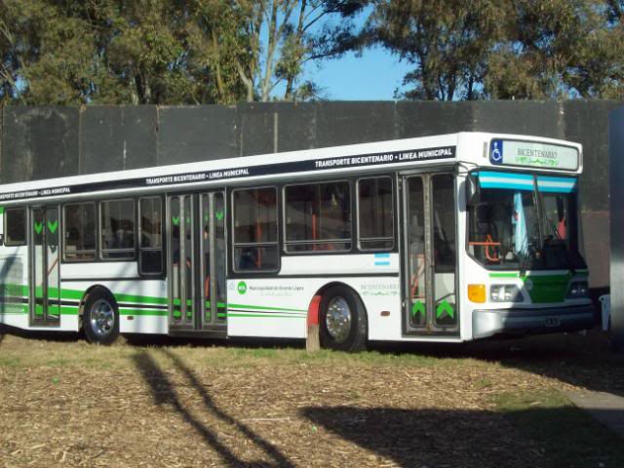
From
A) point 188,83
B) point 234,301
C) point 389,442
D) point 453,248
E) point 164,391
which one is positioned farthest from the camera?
point 188,83

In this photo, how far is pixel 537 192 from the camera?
13.5 m

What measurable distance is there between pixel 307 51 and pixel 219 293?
984 inches

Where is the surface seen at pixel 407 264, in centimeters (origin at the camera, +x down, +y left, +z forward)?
(40, -123, 1349)

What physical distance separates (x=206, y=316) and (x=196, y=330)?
29cm

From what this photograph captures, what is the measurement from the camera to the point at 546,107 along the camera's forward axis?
1997 cm

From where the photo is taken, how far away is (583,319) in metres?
13.6

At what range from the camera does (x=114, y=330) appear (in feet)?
57.0

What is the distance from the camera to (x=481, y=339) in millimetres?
13039

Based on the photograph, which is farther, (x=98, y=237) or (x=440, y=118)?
(x=440, y=118)

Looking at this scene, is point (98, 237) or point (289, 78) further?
point (289, 78)

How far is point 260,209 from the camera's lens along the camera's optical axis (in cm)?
1530

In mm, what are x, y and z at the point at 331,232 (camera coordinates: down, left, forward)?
(-20, -275, 14359)

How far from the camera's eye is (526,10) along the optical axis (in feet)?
117

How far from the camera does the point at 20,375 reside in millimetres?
12234

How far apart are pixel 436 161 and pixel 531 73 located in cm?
2415

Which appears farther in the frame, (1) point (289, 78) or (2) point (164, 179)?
(1) point (289, 78)

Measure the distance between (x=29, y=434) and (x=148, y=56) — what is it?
93.3 feet

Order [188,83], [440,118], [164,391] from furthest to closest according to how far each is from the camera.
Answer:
[188,83], [440,118], [164,391]

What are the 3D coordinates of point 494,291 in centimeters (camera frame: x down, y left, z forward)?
(71, -226, 1290)

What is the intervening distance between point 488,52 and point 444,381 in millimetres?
25994

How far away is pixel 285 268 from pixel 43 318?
5.67 metres

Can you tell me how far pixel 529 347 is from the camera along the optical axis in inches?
615
